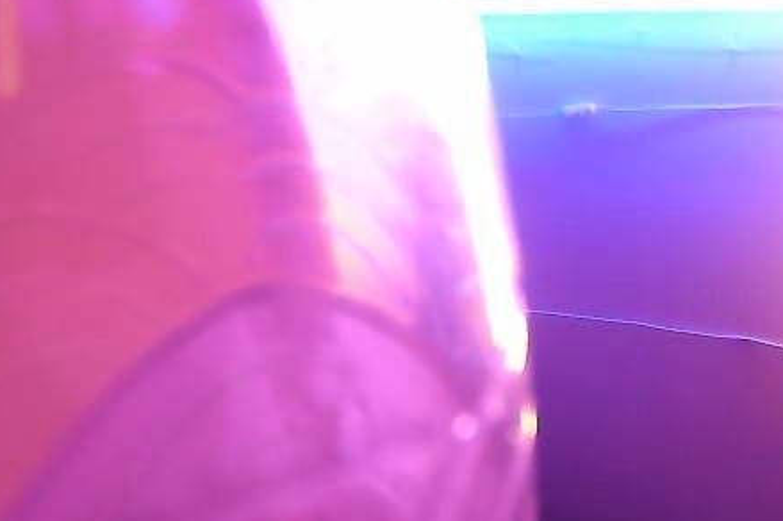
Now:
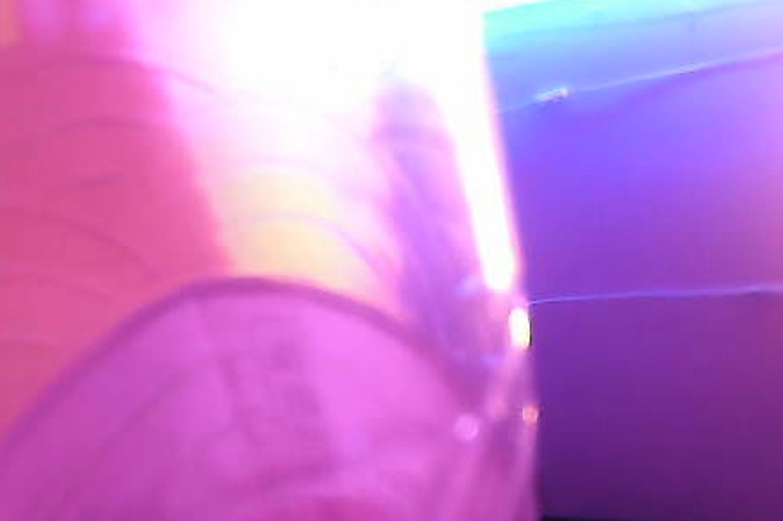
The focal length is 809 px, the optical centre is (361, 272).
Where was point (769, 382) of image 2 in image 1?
[739, 430]
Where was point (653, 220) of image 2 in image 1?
[656, 250]
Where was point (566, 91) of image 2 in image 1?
[594, 107]
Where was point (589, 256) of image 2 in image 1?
[586, 274]
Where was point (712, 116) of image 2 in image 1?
[734, 158]
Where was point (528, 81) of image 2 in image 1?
[560, 90]
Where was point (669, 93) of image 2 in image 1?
[696, 127]
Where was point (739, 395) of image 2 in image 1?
[707, 437]
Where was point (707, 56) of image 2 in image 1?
[741, 97]
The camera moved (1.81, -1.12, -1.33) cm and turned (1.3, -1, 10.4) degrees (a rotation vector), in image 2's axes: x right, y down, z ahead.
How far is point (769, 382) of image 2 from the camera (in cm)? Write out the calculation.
In image 1: (739, 430)
Lens distortion: small
Without the rotation = (739, 430) rotated by (-1.3, 1, -10.4) degrees = (782, 377)
Disparity in x = 782 - 769 = 13 px
Pixels from centre = 782 - 361 = 421 px
Depth = (focal length × move right - pixels from centre × move ahead) / disparity = (809 × 1.81 - 421 × (-1.33)) / 13 = (1464.29 - (-559.93)) / 13 = 2024.22 / 13 = 155.7 cm
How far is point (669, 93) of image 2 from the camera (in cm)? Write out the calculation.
In image 1: (696, 127)
Lens distortion: small
Without the rotation = (696, 127) rotated by (-1.3, 1, -10.4) degrees = (681, 85)
Disparity in x = 681 - 669 = 12 px
Pixels from centre = 681 - 361 = 320 px
Depth = (focal length × move right - pixels from centre × move ahead) / disparity = (809 × 1.81 - 320 × (-1.33)) / 12 = (1464.29 - (-425.6)) / 12 = 1889.89 / 12 = 157.5 cm
